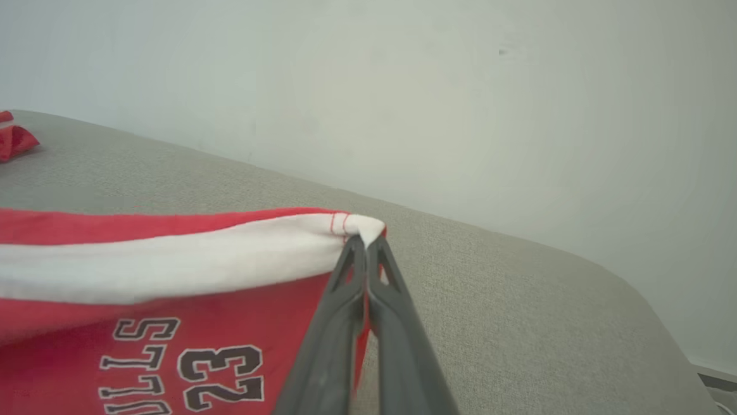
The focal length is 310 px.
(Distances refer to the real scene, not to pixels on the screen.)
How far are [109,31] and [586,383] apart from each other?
2.811 ft

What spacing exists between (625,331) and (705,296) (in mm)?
401

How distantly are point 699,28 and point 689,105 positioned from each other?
9.3cm

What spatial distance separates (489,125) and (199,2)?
496mm

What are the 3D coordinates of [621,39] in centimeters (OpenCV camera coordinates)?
(32.4, -21.6, 39.7)

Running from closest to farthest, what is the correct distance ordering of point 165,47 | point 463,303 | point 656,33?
point 463,303, point 656,33, point 165,47

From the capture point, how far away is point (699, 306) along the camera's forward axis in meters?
0.48

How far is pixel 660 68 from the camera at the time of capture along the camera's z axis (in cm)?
39.6

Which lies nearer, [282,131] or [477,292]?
[477,292]

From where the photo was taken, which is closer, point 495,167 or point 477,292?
point 477,292

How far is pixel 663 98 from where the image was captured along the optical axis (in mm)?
406

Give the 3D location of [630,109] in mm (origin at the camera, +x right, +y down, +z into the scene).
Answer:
(361, -135, 421)

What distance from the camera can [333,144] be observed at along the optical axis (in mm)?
556

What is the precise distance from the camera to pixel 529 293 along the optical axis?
0.29m

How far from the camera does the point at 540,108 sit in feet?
1.48

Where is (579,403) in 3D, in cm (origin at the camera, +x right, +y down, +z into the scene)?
(14.6, 13.5, 19.6)

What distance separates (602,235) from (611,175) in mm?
100

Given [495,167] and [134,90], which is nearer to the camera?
[495,167]

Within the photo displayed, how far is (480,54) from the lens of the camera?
0.45 metres

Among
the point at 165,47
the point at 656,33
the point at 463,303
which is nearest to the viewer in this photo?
the point at 463,303

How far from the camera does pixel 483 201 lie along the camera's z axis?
0.52m

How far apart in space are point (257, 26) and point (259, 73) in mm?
67

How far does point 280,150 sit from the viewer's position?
1.928 feet
